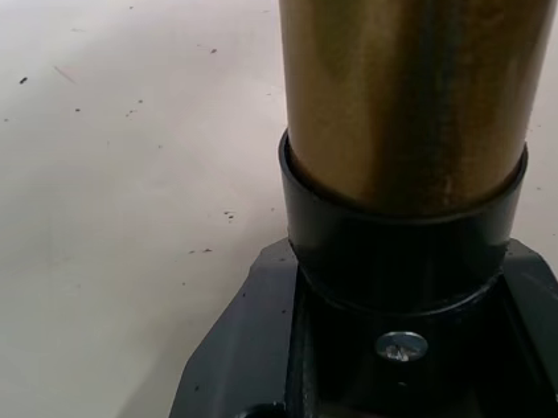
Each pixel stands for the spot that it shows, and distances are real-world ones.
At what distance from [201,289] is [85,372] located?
0.082ft

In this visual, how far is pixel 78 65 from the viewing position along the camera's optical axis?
0.162m

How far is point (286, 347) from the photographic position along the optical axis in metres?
0.062

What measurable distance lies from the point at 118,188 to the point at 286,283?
0.068m

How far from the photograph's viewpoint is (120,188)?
127 millimetres

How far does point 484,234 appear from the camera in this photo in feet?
0.196

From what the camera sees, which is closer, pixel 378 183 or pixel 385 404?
pixel 378 183

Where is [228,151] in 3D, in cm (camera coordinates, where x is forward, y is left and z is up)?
(13.1, 1.2, 1.4)

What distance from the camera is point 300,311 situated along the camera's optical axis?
0.069m

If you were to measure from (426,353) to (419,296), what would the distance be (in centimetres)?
1.1

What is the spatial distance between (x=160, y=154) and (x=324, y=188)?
81mm

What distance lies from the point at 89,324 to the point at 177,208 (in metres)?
0.031

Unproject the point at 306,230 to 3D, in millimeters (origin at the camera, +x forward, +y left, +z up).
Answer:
(66, -4, -3)

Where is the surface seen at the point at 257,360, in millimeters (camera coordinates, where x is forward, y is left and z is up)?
(62, 2, -18)

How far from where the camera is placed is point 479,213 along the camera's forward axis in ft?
0.187

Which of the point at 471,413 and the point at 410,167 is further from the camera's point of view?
the point at 471,413

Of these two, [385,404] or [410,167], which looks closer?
[410,167]

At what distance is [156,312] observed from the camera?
104 millimetres

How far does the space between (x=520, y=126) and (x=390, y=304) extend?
0.086 feet

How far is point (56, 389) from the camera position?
0.097 metres

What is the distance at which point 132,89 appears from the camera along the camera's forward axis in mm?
151
